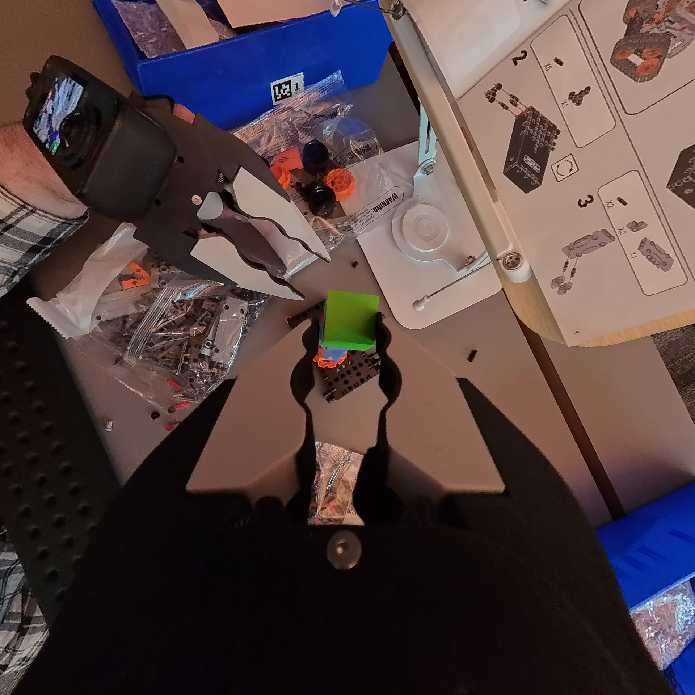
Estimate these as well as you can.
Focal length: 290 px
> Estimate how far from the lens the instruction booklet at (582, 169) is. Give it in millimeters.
174
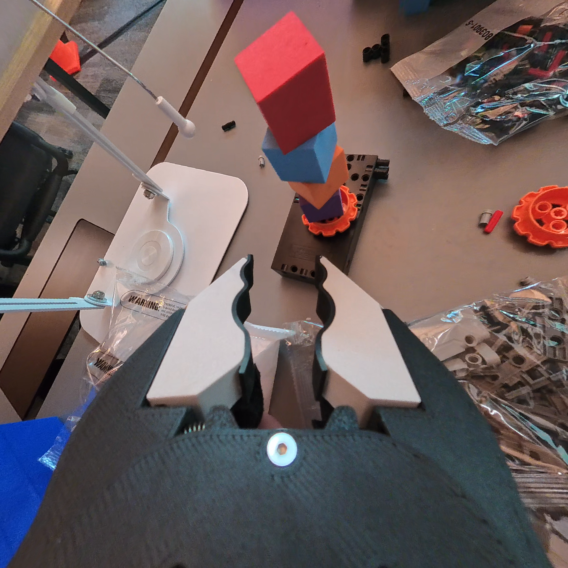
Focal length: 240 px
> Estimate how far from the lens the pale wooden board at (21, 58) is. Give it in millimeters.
115
